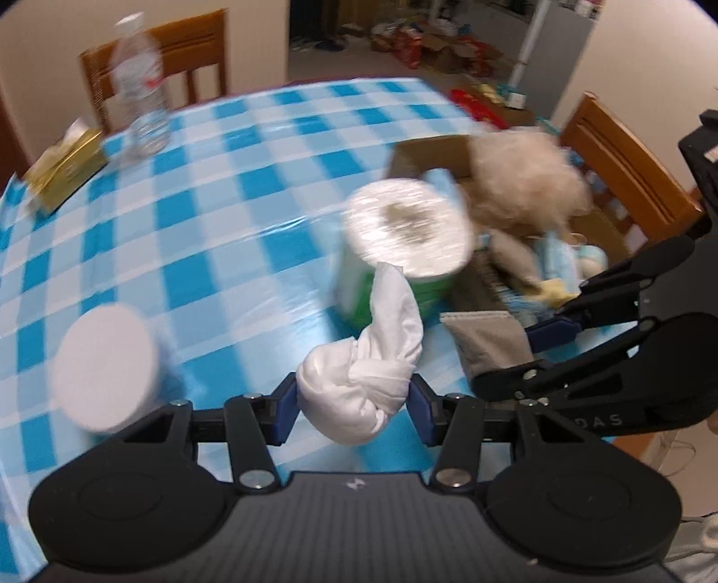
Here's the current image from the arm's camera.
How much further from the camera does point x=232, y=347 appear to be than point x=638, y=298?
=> approx. 16.3 centimeters
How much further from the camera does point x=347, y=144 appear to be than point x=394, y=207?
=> approx. 20.0 centimeters
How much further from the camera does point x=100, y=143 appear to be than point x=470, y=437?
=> approx. 27.4 centimeters
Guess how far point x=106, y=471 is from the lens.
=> approx. 5.0 centimeters
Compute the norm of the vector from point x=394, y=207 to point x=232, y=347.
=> approx. 18.1 centimeters
